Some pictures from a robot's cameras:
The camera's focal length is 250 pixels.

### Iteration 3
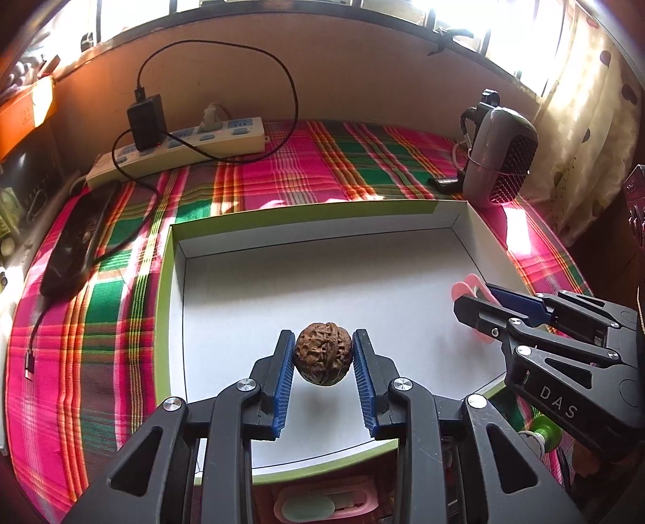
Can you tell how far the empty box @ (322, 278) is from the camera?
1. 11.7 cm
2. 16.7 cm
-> 2.
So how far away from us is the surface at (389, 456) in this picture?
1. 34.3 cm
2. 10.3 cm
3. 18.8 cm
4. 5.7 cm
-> 2.

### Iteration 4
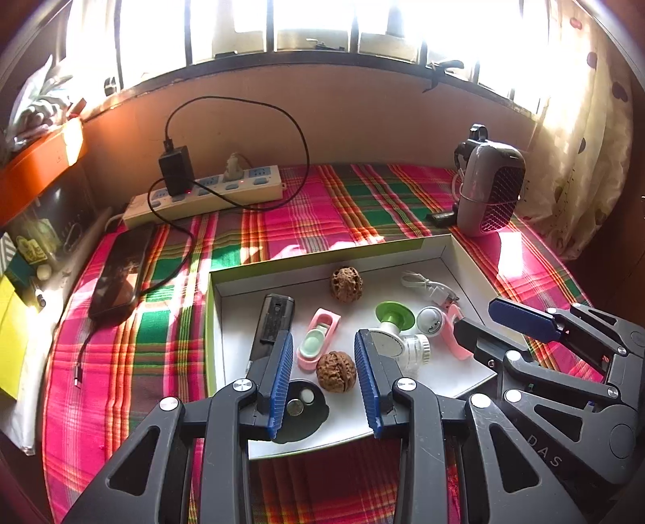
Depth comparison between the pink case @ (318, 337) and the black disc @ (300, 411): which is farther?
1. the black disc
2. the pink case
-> 2.
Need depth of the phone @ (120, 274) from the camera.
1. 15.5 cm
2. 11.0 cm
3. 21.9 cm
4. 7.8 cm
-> 3.
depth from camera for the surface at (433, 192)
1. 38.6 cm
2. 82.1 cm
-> 1.
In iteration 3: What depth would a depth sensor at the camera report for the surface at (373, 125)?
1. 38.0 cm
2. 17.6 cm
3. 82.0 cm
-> 1.
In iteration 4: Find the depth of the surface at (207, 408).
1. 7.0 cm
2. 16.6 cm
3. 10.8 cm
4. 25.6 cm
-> 1.
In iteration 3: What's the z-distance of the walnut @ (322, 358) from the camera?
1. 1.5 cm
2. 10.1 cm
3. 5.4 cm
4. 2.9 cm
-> 2.
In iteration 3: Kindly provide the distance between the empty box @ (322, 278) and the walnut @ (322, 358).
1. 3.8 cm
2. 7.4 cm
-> 2.
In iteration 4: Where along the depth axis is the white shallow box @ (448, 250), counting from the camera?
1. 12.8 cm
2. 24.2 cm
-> 2.
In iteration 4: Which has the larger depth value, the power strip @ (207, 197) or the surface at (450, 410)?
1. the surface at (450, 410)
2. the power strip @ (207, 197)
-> 2.
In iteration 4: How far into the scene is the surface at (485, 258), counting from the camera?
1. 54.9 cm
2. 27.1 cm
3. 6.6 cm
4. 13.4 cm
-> 2.
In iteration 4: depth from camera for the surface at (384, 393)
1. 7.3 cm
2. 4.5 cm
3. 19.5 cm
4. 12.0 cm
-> 1.
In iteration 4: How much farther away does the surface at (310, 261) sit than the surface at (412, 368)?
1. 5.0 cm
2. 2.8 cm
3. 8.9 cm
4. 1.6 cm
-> 1.
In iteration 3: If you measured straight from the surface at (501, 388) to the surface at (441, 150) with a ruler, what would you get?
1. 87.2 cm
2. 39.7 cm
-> 2.
